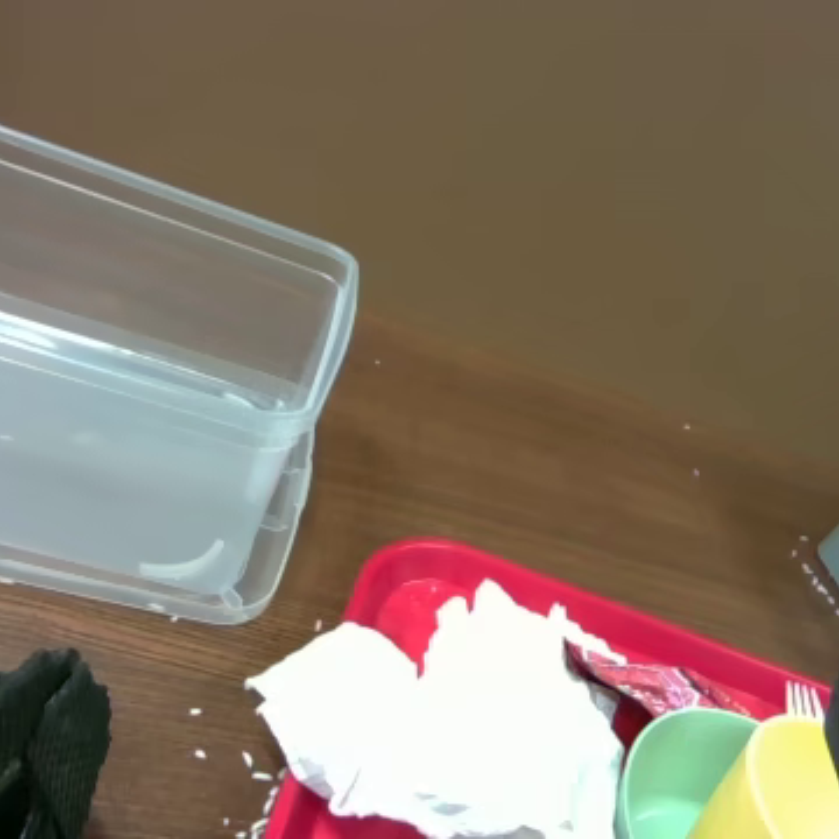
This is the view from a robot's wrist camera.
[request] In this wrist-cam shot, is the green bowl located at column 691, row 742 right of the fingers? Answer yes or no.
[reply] yes
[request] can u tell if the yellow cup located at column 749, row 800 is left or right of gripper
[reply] right
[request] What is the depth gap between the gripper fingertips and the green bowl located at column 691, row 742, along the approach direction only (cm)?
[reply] about 14.1cm
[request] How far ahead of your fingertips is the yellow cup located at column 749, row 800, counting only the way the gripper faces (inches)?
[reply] about 3.4in
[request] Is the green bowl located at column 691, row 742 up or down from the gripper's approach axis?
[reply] down
